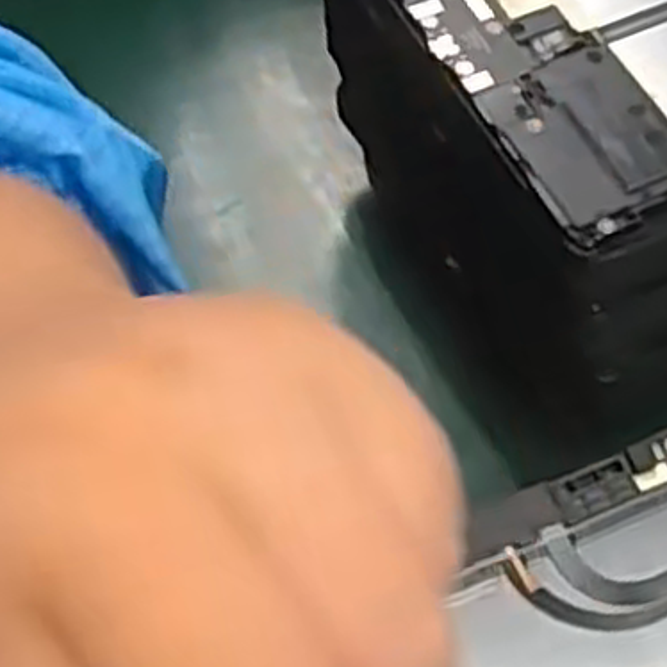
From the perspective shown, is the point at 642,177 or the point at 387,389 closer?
the point at 387,389

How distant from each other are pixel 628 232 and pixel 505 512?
0.326ft

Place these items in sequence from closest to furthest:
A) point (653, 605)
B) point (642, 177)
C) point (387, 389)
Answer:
point (387, 389) < point (653, 605) < point (642, 177)

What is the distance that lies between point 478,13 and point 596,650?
18.9cm

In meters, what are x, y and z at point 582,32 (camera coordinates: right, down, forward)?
(0.070, -0.084, 0.336)

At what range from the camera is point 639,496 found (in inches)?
9.19

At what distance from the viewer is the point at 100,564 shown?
131mm

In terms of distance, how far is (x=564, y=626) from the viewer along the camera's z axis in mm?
222

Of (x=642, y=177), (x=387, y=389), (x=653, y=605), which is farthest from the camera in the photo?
(x=642, y=177)

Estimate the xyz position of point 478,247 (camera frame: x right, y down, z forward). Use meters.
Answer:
(0.049, -0.029, 0.408)

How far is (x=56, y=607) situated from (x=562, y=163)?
214 millimetres

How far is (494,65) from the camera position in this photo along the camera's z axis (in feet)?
1.072

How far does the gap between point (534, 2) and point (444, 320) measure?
12.2 centimetres

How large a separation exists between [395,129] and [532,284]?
0.230ft

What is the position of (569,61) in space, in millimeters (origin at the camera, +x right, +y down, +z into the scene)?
(65, -74, 328)

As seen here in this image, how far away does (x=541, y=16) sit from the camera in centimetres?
33.6

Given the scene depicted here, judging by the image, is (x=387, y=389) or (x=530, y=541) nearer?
(x=387, y=389)

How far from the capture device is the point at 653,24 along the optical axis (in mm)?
339

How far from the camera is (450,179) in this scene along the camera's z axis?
39.6 cm

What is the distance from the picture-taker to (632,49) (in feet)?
1.098

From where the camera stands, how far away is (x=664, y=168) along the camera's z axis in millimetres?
307

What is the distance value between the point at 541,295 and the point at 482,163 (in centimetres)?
5.2

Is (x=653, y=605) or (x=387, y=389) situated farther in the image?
(x=653, y=605)
